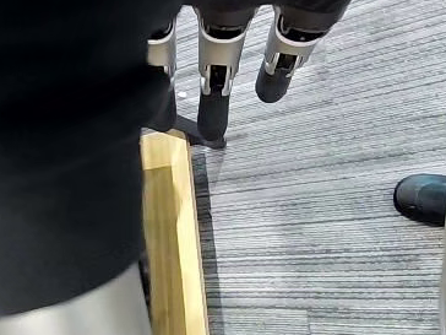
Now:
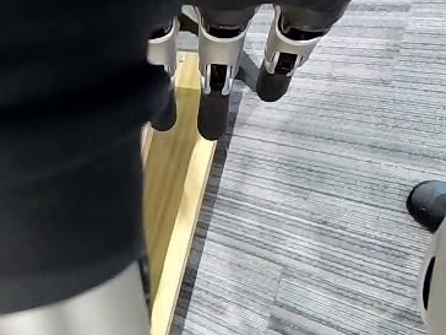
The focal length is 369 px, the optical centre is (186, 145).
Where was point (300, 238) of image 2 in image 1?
[312, 275]
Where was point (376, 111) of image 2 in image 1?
[332, 128]
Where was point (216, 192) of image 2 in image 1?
[214, 256]
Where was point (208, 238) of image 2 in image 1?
[224, 306]
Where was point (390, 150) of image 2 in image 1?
[359, 160]
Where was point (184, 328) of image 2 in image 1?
out of view
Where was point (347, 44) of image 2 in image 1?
hidden
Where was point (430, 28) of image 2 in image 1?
[348, 40]
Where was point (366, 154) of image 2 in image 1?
[340, 170]
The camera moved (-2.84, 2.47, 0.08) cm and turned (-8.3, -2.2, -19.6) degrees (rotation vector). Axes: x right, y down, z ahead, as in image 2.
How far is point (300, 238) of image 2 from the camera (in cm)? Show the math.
Same point in image 1: (312, 275)
Lens distortion: small
Corrected for the turn = (312, 275) rotated by (8.3, 2.2, 19.6) degrees = (281, 255)
Disparity in x = 281 - 300 = -19 px
Pixels from centre = 281 - 186 = 95 px
Depth = (focal length · move right - pixels from centre · move ahead) / disparity = (369 · (-2.84) - 95 · 0.08) / (-19) = (-1047.96 - 7.6) / (-19) = -1055.56 / (-19) = 55.6 cm
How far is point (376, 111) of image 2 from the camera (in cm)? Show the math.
Same point in image 1: (332, 128)
Lens distortion: small
Corrected for the turn = (332, 128) rotated by (8.3, 2.2, 19.6) degrees = (356, 128)
Disparity in x = 356 - 376 = -20 px
Pixels from centre = 356 - 186 = 170 px
Depth = (focal length · move right - pixels from centre · move ahead) / disparity = (369 · (-2.84) - 170 · 0.08) / (-20) = (-1047.96 - 13.6) / (-20) = -1061.56 / (-20) = 53.1 cm
